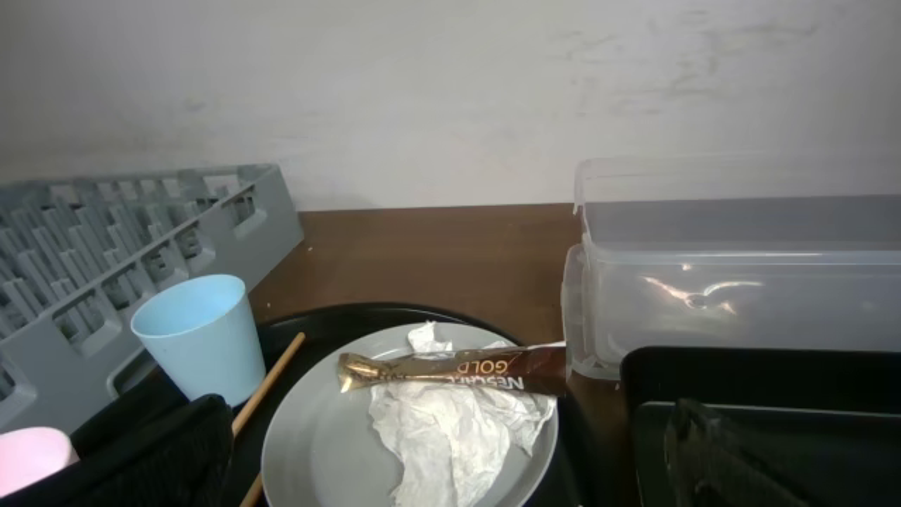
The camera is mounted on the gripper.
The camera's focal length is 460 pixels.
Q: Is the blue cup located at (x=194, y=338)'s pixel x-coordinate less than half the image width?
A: Yes.
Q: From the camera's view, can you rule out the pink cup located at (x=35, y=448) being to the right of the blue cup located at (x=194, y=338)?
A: Yes.
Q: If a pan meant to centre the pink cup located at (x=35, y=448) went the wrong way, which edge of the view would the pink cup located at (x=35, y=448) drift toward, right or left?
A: Left.
